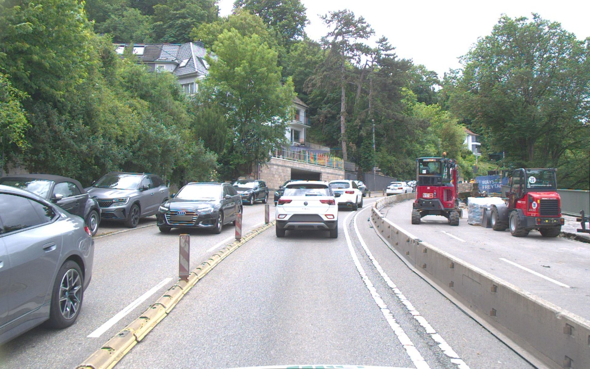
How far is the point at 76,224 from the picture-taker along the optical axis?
5.54 meters

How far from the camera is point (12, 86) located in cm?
1420

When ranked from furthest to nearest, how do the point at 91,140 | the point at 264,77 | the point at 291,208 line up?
the point at 264,77 > the point at 91,140 > the point at 291,208

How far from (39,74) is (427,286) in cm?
1353

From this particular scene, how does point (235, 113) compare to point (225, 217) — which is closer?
point (225, 217)

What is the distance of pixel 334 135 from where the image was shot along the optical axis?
7211 centimetres

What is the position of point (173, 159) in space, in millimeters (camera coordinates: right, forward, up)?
(-7320, 28814, 1215)

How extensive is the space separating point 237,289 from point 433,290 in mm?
2879

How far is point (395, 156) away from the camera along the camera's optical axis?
76.2 metres

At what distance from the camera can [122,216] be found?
14834mm

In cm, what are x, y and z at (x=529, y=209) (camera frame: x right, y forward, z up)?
(683, 1479, -78)

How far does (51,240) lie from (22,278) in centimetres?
72

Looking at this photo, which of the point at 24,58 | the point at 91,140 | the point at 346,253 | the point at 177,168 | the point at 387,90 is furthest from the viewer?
the point at 387,90

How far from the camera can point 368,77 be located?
60.4 metres

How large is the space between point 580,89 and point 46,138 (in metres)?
38.5

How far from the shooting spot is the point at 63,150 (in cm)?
1699

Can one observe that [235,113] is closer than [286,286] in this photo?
No

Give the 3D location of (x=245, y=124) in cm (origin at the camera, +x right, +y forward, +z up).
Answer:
(-433, 3946, 435)

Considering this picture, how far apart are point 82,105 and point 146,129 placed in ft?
16.3

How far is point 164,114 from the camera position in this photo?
28.8 m

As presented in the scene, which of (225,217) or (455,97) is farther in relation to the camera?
(455,97)

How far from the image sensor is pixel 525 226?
1484 centimetres

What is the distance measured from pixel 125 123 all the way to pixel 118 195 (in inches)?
297
